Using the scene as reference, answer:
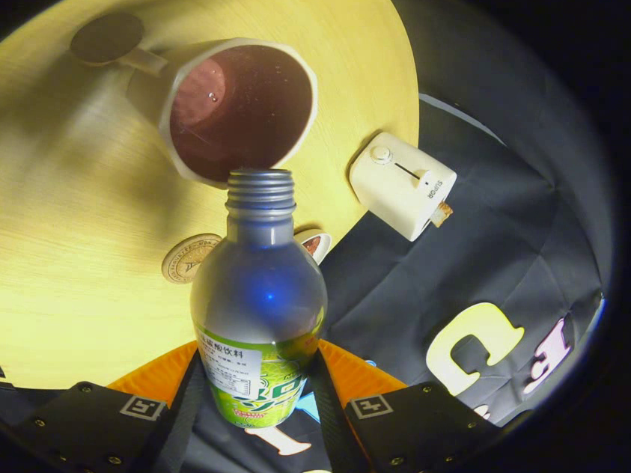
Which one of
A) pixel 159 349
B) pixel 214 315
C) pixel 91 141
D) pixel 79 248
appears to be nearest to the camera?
pixel 214 315

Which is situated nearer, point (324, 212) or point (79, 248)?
point (79, 248)

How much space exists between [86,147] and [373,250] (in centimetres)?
68.6

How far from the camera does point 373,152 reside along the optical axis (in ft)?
1.293

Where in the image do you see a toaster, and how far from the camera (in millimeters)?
(402, 185), 372 millimeters

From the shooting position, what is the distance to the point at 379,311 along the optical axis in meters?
0.652

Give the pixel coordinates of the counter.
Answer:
(35, 213)

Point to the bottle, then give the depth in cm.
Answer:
(258, 295), 8.6 cm

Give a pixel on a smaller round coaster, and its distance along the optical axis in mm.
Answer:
[187,257], 323 mm

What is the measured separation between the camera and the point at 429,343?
59.3cm

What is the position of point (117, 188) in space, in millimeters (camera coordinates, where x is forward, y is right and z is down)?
(182, -194, -59)

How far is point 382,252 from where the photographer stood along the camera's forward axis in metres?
0.689

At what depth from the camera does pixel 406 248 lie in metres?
0.675

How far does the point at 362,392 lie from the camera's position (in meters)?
0.087

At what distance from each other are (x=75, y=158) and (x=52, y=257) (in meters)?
0.147

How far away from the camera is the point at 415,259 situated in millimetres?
662

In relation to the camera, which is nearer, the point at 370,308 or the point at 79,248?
the point at 79,248

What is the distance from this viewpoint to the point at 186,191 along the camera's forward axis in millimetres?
248

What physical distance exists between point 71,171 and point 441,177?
48.3 cm

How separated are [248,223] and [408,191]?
1.113ft

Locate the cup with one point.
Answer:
[240,108]

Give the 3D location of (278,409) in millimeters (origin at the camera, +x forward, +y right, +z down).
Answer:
(115, -15, 122)
